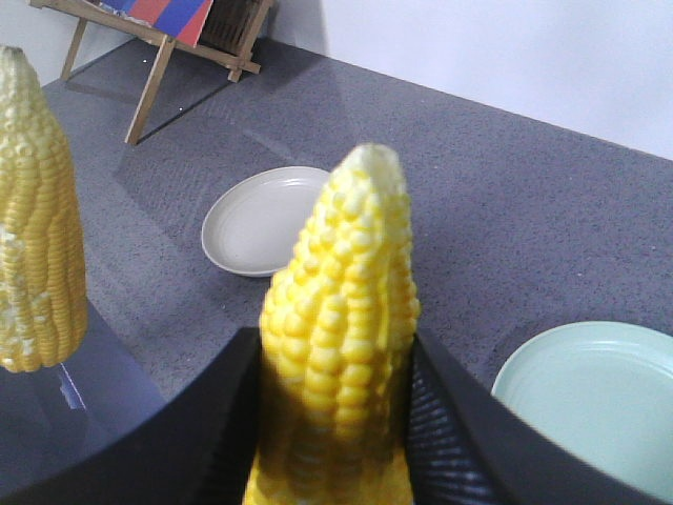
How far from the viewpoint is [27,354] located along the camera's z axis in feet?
0.88

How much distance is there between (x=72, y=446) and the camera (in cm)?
53.6

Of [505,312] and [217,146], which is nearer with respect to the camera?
[505,312]

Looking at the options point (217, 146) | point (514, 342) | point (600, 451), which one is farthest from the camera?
point (217, 146)

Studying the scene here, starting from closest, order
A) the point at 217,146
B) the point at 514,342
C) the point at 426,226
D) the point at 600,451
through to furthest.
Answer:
1. the point at 600,451
2. the point at 514,342
3. the point at 426,226
4. the point at 217,146

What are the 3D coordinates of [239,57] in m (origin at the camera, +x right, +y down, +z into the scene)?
(-0.188, -0.348, 1.007)

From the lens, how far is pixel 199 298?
24.48 inches

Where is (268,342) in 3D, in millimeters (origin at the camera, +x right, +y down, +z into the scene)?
(-14, 21, 106)

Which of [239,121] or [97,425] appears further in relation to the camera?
[239,121]

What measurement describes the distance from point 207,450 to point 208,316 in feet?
1.79

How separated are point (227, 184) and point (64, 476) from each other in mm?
743

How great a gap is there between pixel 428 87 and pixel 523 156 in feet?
0.78

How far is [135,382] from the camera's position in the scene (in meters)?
0.58

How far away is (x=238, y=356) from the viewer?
102 millimetres

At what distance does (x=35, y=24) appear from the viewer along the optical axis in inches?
45.33

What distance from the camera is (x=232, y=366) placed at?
97 mm

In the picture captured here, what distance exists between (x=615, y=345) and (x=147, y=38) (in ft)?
2.71

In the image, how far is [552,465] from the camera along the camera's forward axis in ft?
0.23

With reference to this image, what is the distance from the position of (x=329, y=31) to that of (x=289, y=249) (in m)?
0.51

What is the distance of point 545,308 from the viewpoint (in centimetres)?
51.1

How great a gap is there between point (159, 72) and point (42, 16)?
0.46 m

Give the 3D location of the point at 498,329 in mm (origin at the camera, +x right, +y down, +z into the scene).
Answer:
(156, 89, 503)

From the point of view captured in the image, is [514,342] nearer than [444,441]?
No
